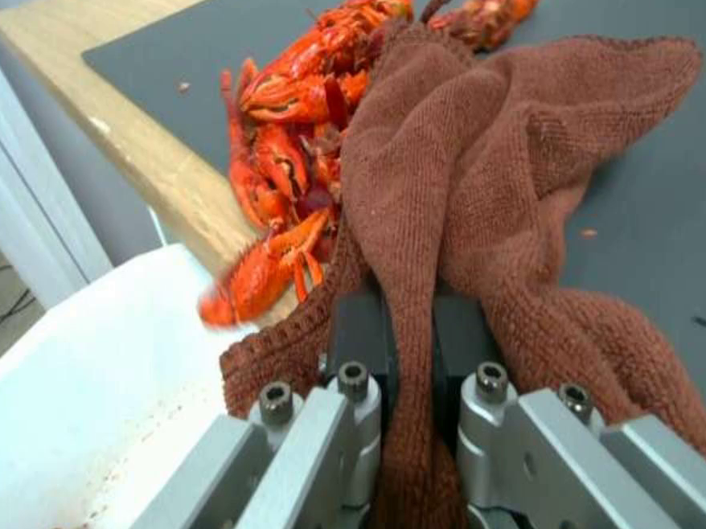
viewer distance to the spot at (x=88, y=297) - 10.7 inches
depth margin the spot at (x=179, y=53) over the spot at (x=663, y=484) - 9.6 inches
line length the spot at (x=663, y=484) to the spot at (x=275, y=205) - 5.5 inches
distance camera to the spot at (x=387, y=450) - 3.7 inches
